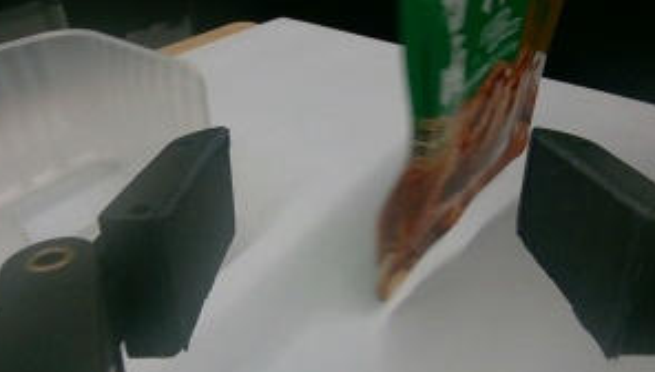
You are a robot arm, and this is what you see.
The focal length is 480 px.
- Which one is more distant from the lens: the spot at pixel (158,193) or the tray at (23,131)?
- I'd go with the tray at (23,131).
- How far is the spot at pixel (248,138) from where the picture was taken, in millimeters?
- Somewhere near 386 millimeters.
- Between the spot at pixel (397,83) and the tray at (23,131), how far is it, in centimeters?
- Estimated: 31.2 centimeters.
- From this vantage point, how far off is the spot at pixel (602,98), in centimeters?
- Estimated at 44.4 centimeters.
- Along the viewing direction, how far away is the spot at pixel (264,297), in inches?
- The depth is 10.0 inches.
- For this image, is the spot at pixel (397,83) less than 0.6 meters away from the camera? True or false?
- True
